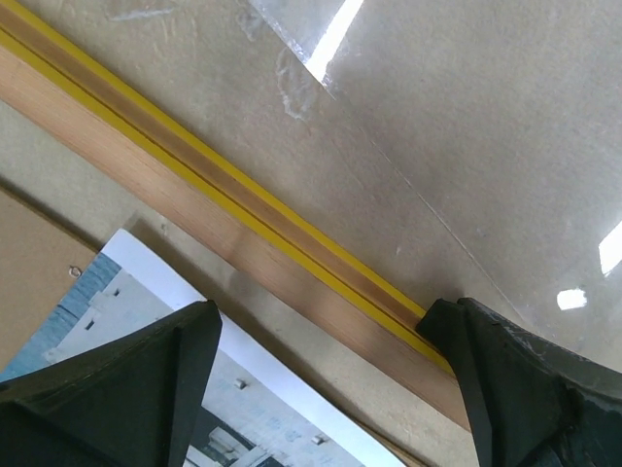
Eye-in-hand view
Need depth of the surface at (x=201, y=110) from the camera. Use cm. The camera is 13.6 cm from the surface at (x=201, y=110).
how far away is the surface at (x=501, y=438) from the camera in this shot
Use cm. The depth is 9.8 cm.
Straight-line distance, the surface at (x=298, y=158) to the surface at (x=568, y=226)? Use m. It comes to 0.090 m.
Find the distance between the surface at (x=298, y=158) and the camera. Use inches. The depth is 5.3 in.
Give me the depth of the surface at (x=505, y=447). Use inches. I'd say 3.8 in.
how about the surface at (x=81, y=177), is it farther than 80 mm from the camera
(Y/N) Y
